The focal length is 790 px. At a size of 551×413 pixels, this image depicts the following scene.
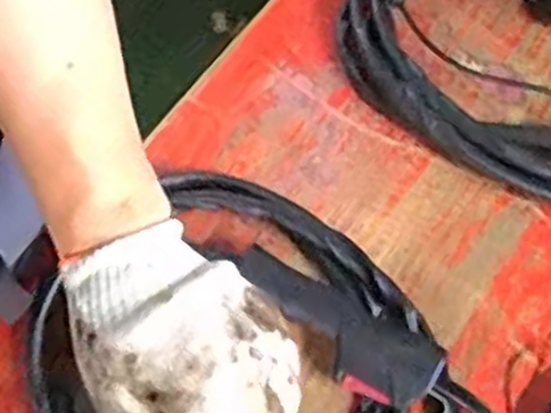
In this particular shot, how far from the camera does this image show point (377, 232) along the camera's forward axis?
605mm

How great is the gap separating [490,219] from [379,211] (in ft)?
0.284

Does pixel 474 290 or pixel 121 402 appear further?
pixel 474 290

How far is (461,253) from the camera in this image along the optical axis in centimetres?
60.0

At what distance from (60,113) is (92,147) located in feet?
0.074

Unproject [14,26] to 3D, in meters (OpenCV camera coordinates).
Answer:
(-0.123, -0.086, 0.379)

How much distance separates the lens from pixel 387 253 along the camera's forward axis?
60.2 cm

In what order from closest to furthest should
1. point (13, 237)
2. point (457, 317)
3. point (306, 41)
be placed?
point (13, 237), point (457, 317), point (306, 41)

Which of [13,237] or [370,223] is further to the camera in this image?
[370,223]

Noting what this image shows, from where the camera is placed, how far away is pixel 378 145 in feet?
2.051

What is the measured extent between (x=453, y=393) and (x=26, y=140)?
1.062ft

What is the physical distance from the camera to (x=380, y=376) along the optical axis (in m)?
0.530

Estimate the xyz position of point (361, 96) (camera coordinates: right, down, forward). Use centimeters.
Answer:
(7.0, -9.0, 63.4)

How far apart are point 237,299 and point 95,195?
8.9cm

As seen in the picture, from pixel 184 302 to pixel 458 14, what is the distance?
40.0 centimetres

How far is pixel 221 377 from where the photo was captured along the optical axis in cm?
37.9

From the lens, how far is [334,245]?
570mm

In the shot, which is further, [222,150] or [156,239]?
[222,150]

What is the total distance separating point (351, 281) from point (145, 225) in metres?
0.214

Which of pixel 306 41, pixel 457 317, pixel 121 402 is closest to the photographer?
pixel 121 402

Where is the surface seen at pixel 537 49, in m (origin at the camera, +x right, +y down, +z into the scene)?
(0.224, -0.134, 0.652)

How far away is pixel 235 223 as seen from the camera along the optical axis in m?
0.606

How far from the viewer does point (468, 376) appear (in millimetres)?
575
